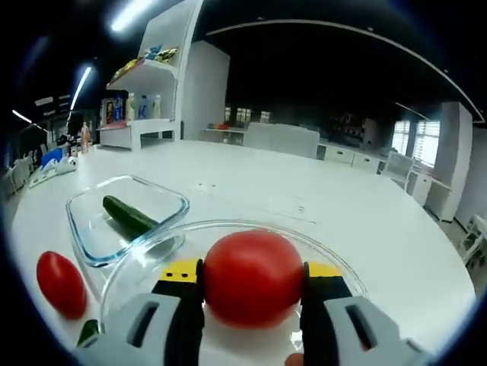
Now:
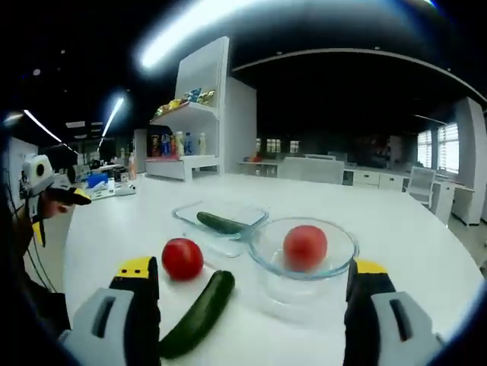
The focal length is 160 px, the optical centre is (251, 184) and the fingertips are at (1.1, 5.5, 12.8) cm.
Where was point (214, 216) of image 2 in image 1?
[121, 205]
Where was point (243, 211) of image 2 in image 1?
[160, 197]
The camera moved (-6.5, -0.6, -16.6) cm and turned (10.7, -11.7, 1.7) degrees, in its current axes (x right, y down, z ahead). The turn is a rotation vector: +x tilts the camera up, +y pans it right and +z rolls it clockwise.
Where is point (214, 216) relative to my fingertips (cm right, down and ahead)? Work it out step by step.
In image 1: (121, 205)
Lens distortion: too large to triangulate
Estimated depth ≈ 37.1 cm
Right of the camera ≈ -8.7 cm
Down from the camera ≈ 7.9 cm
Offset = (right, down, depth) - fingertips = (-8.7, 7.9, 37.1) - (1.1, 5.5, 12.8) = (-9.8, 2.4, 24.3) cm
Would closing now pinch that exact spot? no
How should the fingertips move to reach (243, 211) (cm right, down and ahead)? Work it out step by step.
In image 1: (160, 197)
Lens distortion: too large to triangulate
Estimated depth ≈ 38.3 cm
Right of the camera ≈ -2.0 cm
Down from the camera ≈ 6.6 cm
Offset = (right, down, depth) - fingertips = (-2.0, 6.6, 38.3) - (1.1, 5.5, 12.8) = (-3.1, 1.1, 25.5) cm
Would closing now pinch that exact spot? no
